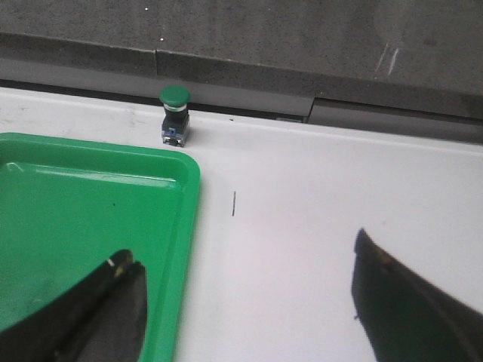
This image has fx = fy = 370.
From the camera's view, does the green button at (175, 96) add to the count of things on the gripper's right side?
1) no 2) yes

1

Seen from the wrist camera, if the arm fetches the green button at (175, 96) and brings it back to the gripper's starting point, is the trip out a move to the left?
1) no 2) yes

2

